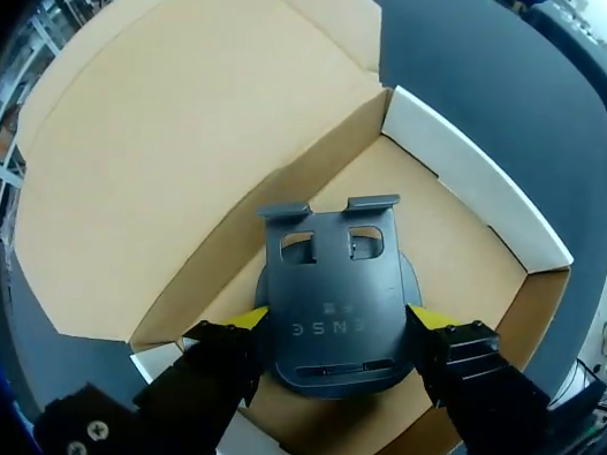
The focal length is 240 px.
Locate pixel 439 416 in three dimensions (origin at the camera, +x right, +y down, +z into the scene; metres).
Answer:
(0.070, 0.107, 0.088)

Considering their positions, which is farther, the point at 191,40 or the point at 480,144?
the point at 480,144

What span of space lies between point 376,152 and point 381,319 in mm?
99

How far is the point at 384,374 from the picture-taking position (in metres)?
0.09

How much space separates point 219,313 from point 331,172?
106mm

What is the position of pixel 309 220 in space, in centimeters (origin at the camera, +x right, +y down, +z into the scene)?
(0.3, -0.3, 11.5)

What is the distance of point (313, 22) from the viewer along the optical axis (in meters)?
0.10

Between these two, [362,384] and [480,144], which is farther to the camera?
[480,144]

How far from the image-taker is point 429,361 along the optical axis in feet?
0.24

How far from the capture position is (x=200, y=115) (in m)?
0.10

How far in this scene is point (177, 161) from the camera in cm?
9.4

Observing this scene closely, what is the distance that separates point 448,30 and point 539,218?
0.808 feet

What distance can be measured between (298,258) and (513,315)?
0.13 meters

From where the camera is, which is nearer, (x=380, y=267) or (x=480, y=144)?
(x=380, y=267)

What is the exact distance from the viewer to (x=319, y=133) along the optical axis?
0.344 feet

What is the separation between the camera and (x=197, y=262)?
10.3 cm

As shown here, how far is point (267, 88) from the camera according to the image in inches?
3.89

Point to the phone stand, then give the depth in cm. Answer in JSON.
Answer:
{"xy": [336, 279], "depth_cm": 10.7}
